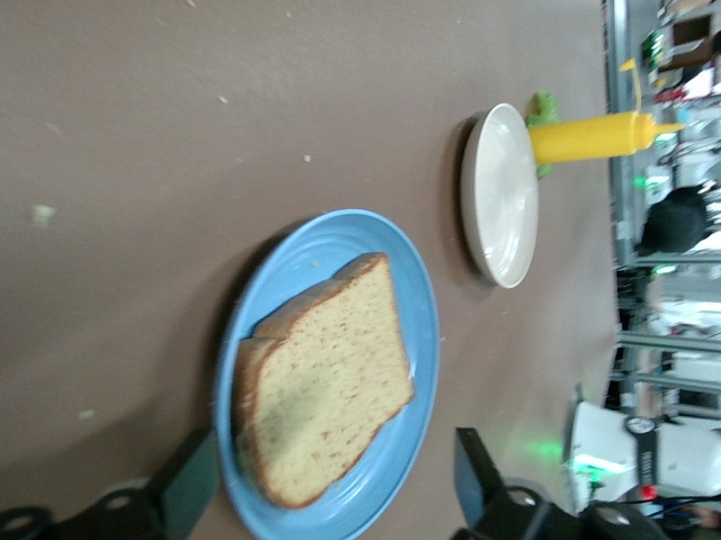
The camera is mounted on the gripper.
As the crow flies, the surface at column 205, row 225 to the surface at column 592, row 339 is 43.9 inches.
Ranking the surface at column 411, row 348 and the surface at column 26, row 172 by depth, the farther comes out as the surface at column 411, row 348.
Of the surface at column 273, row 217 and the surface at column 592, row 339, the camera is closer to the surface at column 273, row 217.
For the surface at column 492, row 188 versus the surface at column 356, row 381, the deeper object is the surface at column 492, row 188.
